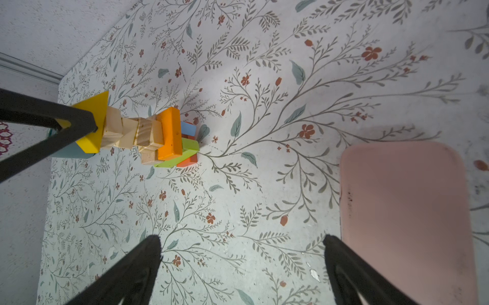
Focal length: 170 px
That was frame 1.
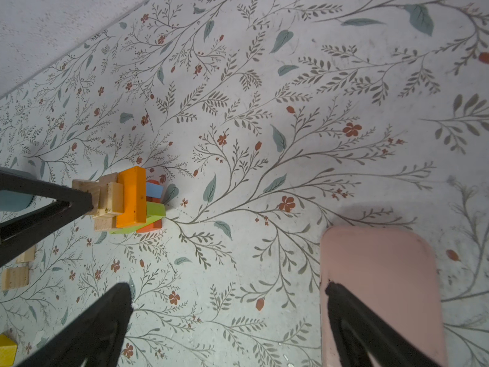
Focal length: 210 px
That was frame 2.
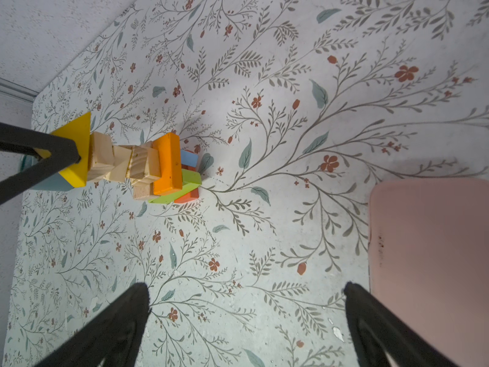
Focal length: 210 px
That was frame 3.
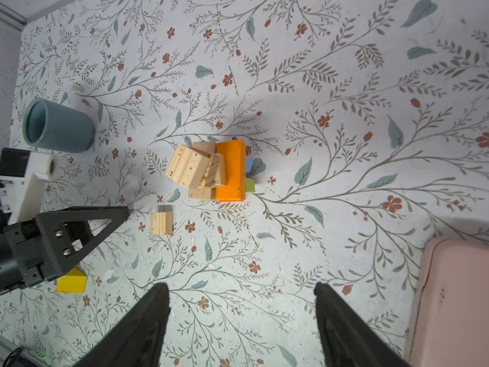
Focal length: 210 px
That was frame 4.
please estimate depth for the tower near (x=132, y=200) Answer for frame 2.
I'd say 204 millimetres.

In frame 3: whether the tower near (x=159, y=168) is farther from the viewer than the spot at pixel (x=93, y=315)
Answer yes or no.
No.

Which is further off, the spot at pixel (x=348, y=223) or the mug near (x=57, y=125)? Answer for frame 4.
The mug near (x=57, y=125) is deeper.

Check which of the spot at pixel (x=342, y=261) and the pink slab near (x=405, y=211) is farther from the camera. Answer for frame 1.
The more distant is the pink slab near (x=405, y=211).

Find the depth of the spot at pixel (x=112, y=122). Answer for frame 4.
The spot at pixel (x=112, y=122) sits about 369 millimetres away.

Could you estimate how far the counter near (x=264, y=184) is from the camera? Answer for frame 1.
About 202 millimetres.

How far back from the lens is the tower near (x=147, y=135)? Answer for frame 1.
Depth: 196 millimetres.

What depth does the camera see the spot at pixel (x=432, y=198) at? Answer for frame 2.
The spot at pixel (x=432, y=198) sits about 175 millimetres away.

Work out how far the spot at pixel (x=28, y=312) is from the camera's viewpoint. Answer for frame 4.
430 millimetres, roughly.

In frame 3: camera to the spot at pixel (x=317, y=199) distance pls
I'd estimate 191 millimetres.

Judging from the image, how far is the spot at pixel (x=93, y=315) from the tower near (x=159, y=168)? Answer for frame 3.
My estimate is 306 millimetres.

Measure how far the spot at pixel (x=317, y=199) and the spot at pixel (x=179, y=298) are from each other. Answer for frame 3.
Roughly 205 millimetres.

